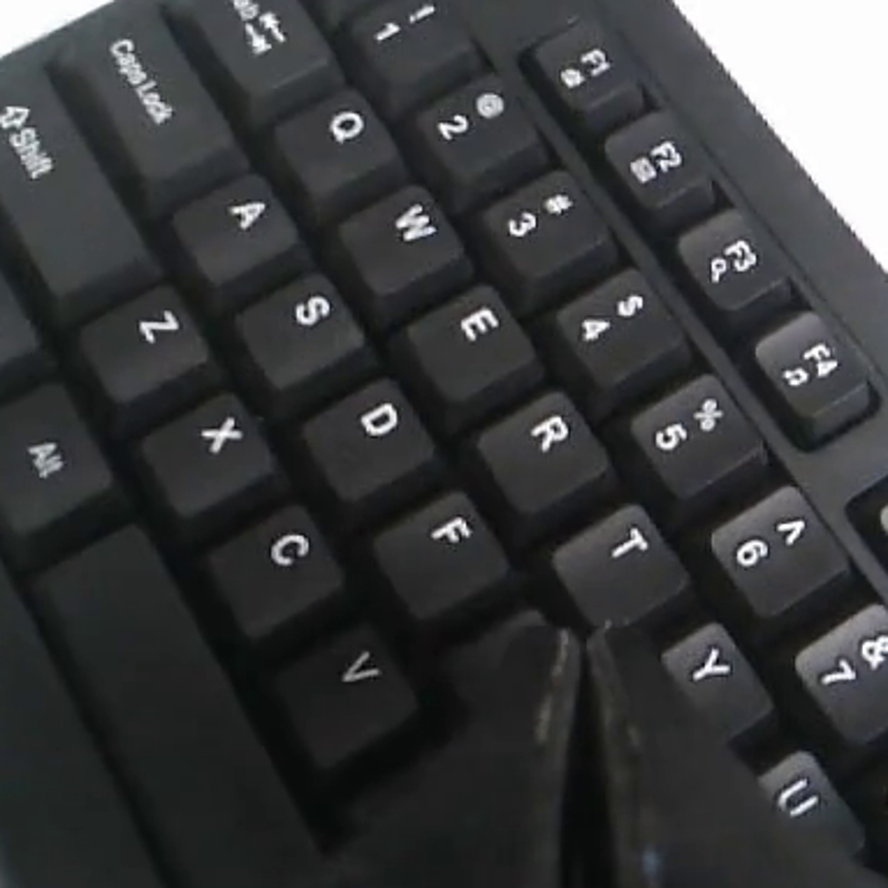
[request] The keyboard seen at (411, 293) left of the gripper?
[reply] yes
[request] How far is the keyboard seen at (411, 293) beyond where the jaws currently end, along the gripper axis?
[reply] 5.7 cm.
